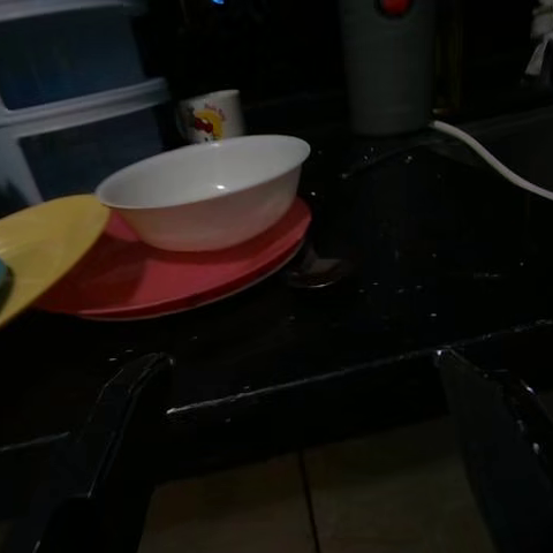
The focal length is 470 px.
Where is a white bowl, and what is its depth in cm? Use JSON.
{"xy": [169, 207], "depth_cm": 27.9}
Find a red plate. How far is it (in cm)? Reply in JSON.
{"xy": [126, 279], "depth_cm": 31.8}
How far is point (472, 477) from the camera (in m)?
0.09
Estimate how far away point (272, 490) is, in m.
0.27
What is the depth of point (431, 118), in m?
0.63
